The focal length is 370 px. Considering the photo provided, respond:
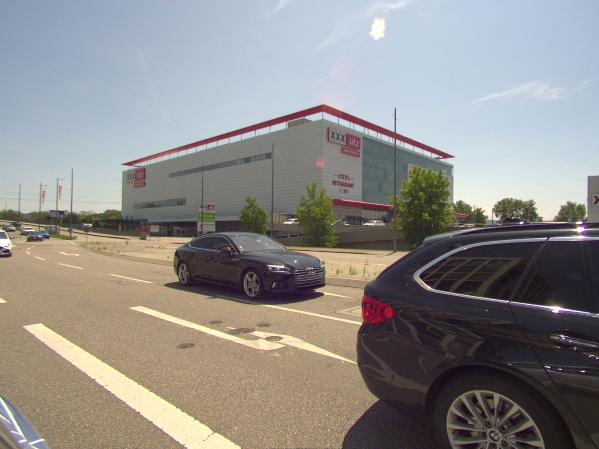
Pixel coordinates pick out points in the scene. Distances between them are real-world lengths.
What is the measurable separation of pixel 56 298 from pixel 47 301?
0.96 ft

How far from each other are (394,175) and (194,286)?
78.3ft

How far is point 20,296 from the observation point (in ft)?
27.2

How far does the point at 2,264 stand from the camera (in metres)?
16.5

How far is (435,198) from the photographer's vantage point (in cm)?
3379

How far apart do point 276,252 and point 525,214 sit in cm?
605

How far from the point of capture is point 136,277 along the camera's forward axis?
11.9 metres

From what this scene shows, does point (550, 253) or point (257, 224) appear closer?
point (550, 253)

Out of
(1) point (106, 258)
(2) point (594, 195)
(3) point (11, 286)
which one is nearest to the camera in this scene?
(3) point (11, 286)

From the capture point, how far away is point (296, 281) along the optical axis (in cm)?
759

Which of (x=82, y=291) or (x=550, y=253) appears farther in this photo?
(x=82, y=291)

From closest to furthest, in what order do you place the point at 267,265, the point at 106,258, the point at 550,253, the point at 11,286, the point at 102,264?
the point at 550,253 → the point at 267,265 → the point at 11,286 → the point at 102,264 → the point at 106,258

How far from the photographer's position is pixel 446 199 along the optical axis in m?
33.0

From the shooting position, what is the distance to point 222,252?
8.30 meters

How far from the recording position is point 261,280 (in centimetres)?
756

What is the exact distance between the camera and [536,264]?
2025 mm

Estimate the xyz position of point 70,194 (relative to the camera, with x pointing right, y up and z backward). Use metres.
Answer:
(-37.39, 4.72, -61.45)

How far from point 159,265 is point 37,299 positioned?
26.2ft

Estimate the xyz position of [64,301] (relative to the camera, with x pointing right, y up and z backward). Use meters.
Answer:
(-4.81, -1.53, -7.72)

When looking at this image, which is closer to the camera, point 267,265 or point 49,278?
point 267,265

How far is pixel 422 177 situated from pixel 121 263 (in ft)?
87.2

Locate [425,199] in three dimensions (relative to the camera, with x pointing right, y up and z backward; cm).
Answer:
(1122, 216, -3314)

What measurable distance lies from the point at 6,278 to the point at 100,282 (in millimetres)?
3523
